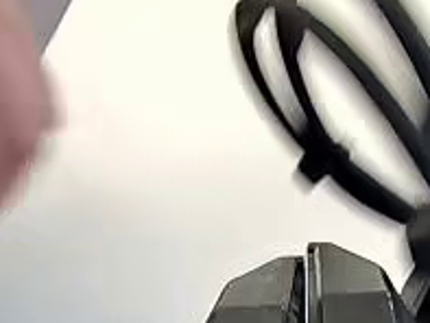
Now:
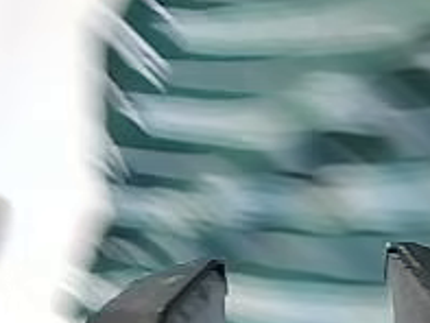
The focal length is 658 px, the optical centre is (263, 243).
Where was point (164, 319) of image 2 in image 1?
on the gripper
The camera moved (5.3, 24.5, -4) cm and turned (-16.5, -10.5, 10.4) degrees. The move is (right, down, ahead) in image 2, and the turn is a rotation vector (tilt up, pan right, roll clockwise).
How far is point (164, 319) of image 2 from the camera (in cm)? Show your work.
Match in image 1: it moves with the camera, so can't triangulate
Estimated depth ≈ 7.3 cm
